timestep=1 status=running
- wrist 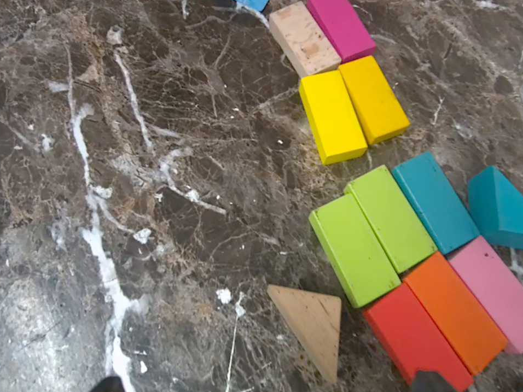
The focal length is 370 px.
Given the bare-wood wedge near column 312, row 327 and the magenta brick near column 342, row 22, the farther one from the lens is the magenta brick.
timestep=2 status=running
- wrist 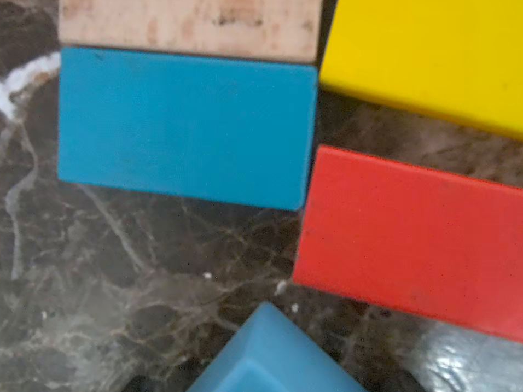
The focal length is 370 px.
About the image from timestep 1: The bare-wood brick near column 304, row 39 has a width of 0.034 metres.
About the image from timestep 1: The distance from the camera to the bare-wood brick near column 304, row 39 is 0.276 metres.
